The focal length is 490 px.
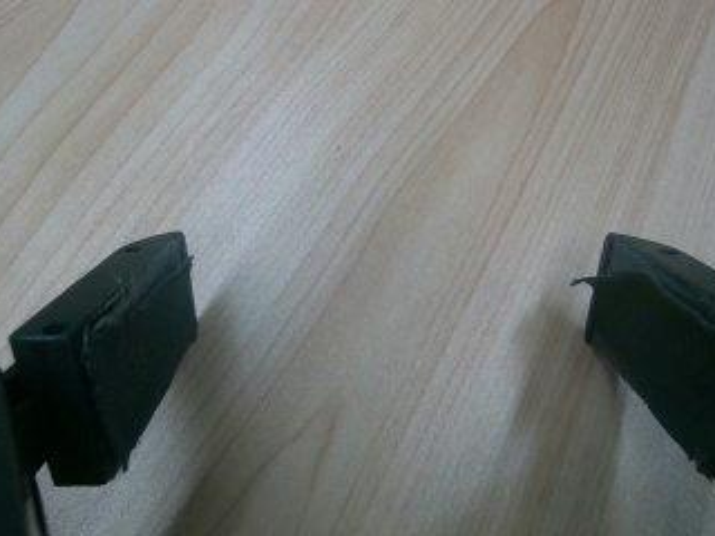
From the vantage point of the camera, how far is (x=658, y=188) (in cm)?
11.6

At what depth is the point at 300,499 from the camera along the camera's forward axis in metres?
0.09

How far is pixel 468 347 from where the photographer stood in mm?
99

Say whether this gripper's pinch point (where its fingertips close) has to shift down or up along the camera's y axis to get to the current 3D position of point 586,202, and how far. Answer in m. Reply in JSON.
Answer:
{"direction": "up", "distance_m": 0.018}

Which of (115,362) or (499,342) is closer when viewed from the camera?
(115,362)

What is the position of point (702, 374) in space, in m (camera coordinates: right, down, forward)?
(0.045, 0.014, 0.062)

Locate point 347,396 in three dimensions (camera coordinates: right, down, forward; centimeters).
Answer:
(-0.2, 2.5, 9.5)

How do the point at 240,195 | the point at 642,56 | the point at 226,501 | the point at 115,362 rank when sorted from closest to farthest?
the point at 115,362, the point at 226,501, the point at 240,195, the point at 642,56

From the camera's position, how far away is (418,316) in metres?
0.10

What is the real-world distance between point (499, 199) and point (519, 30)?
59 mm

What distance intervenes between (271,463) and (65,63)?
12.0 cm

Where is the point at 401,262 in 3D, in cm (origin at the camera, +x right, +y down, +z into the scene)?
(1.0, -0.1, 10.7)

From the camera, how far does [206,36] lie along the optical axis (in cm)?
13.6

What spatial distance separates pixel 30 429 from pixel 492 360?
3.09 inches

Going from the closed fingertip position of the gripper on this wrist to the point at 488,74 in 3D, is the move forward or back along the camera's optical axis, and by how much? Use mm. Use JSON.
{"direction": "forward", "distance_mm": 19}

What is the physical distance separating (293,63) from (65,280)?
0.260 feet

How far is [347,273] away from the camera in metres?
0.11

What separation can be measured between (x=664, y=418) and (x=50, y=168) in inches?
5.37

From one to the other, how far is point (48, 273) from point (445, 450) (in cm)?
9.2

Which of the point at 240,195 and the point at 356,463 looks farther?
the point at 240,195

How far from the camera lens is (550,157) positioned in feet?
0.39

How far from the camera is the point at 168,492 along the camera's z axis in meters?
0.09

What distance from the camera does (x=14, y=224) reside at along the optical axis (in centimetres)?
11.0

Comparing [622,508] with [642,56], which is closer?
[622,508]

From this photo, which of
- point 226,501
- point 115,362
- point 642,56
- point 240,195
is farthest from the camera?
point 642,56

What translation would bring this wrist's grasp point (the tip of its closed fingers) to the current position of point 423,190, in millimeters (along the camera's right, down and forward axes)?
(6, -20, 3)

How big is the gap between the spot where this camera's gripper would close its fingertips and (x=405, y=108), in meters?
0.05
